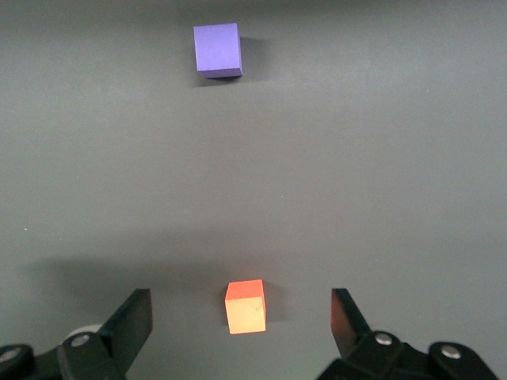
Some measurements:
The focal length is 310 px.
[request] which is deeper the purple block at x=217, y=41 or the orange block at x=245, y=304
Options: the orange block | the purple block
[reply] the orange block
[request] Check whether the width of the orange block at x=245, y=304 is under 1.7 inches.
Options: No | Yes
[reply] No
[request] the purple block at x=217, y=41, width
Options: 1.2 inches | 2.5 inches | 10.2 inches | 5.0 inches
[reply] 2.5 inches
